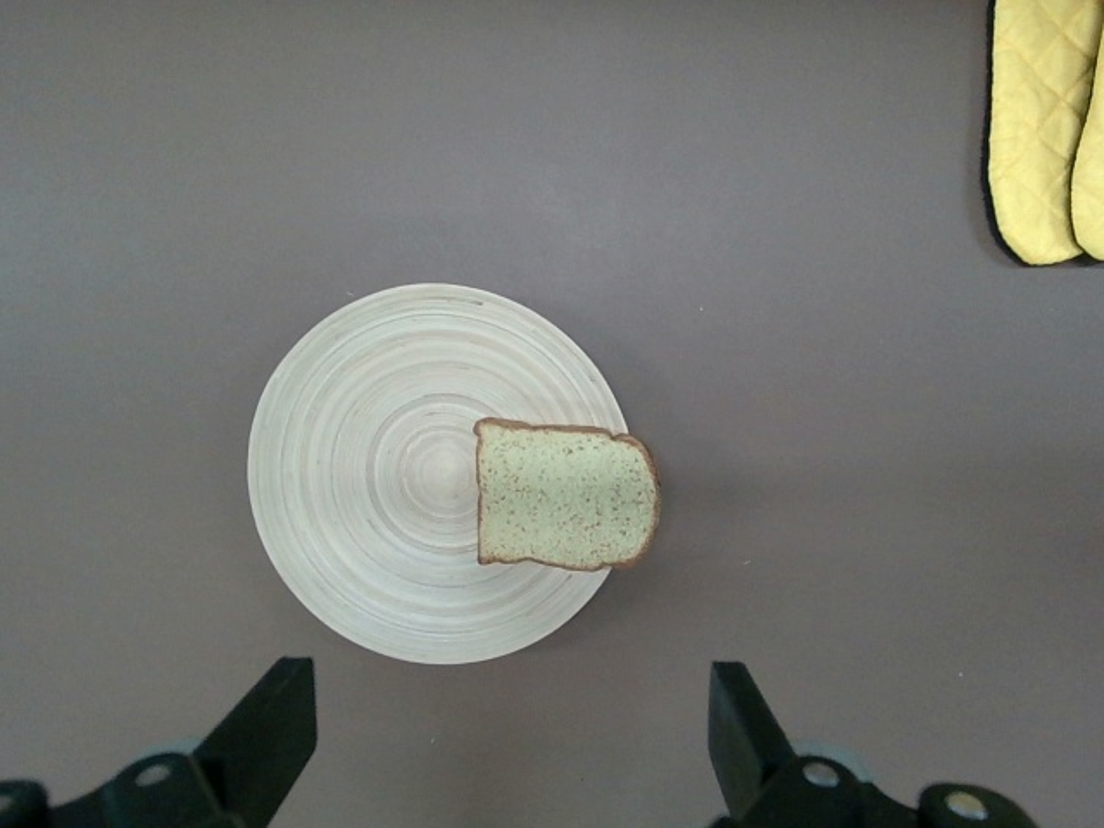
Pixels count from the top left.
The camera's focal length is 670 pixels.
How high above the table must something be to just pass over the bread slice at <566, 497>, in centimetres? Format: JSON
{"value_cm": 6.1}

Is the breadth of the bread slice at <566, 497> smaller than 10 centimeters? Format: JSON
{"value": false}

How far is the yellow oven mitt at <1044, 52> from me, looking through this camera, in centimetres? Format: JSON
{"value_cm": 48.6}

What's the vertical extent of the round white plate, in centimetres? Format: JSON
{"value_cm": 3.7}

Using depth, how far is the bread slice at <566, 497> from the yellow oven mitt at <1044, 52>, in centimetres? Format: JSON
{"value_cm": 47.9}

